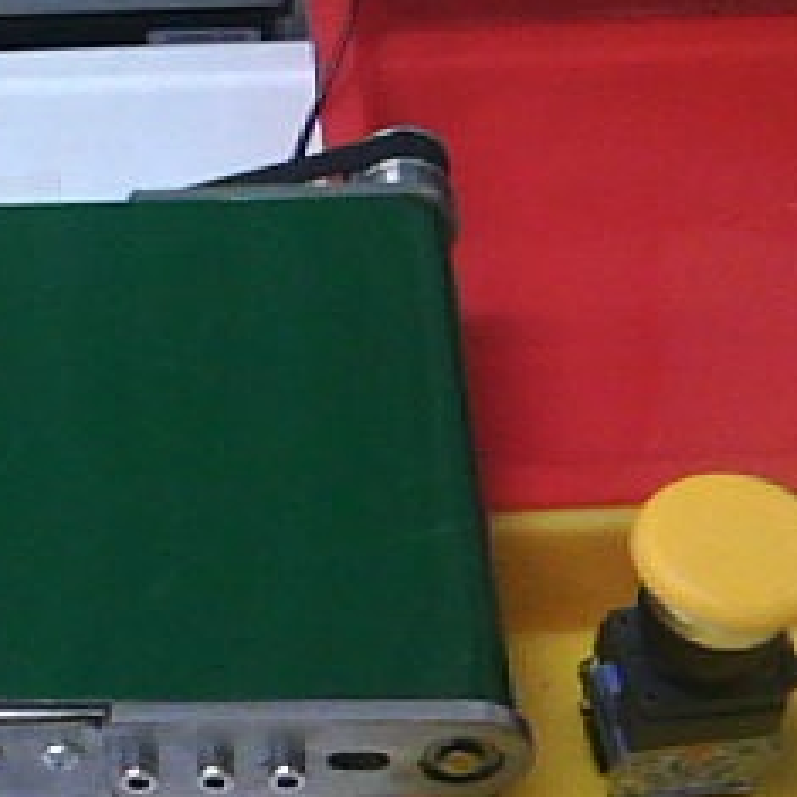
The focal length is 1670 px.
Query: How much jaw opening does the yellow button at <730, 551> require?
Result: 3.6 cm.
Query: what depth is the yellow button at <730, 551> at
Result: 32.2 cm.
